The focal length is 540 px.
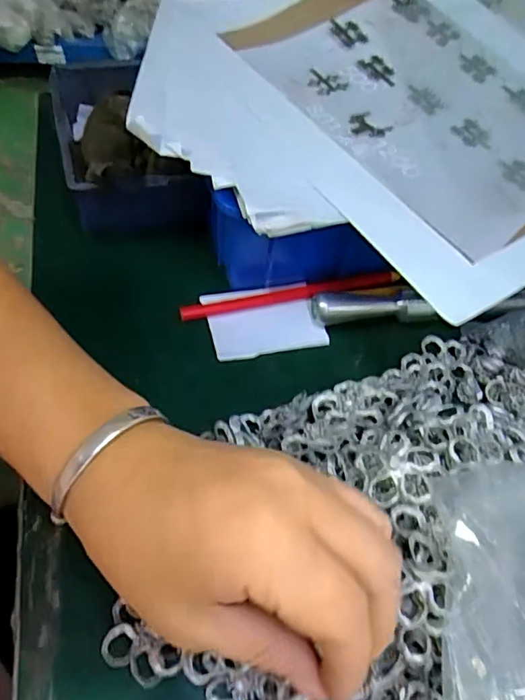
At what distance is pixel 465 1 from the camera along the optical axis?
1.212 ft

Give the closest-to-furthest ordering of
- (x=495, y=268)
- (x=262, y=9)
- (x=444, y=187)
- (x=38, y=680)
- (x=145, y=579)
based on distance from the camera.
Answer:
1. (x=145, y=579)
2. (x=38, y=680)
3. (x=495, y=268)
4. (x=444, y=187)
5. (x=262, y=9)

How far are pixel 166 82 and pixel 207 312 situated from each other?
139 millimetres

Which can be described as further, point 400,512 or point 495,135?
point 495,135

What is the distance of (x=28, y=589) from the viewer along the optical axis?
25.6 cm

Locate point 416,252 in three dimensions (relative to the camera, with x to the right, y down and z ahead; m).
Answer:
(0.079, -0.050, 0.277)

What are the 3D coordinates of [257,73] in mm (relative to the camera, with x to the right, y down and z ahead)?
(-3, -183, 356)

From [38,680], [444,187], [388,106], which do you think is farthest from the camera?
[388,106]

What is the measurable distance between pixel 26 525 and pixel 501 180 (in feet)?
1.042

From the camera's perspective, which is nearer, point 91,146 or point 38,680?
point 38,680

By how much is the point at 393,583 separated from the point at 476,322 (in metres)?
0.231

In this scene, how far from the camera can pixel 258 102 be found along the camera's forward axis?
34.2 cm

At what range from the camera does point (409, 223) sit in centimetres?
29.0

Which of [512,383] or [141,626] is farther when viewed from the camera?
[512,383]

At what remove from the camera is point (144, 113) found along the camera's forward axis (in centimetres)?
28.3

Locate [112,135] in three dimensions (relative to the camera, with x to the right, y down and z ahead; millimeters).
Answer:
(-101, -145, 364)

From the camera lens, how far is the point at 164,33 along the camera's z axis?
34.0 cm

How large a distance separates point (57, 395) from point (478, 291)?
19.8 cm

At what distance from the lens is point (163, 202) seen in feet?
1.194

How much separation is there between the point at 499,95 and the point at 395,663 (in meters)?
0.330

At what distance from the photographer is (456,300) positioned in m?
0.258

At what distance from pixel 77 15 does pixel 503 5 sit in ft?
6.135

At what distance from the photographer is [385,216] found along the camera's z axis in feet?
0.951
